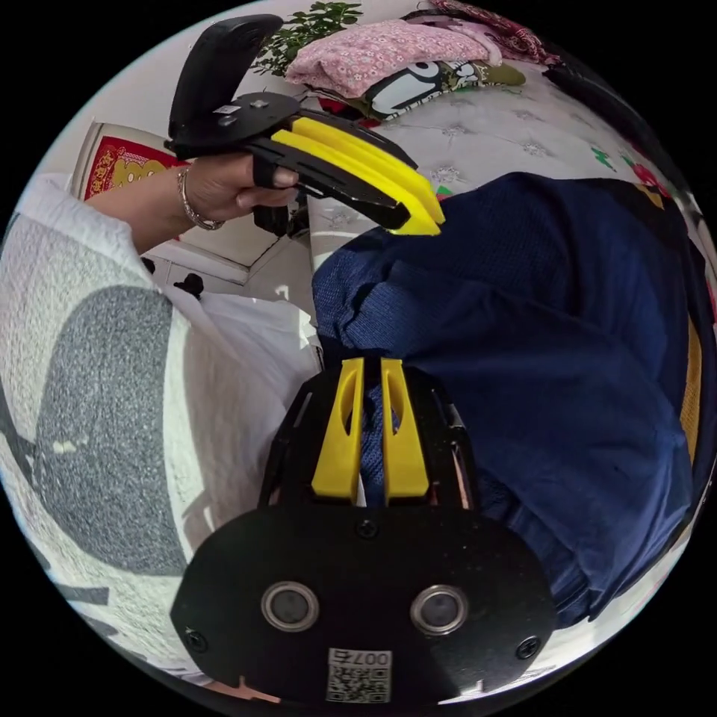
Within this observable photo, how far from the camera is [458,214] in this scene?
0.437ft

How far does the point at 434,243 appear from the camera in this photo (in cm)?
14.2

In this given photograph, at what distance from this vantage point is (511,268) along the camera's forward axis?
0.110 m

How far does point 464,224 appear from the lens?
5.13 inches

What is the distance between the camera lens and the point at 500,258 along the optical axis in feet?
0.372

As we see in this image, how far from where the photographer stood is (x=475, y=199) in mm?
125

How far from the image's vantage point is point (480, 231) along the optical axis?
122mm

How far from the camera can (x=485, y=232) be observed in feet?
0.395
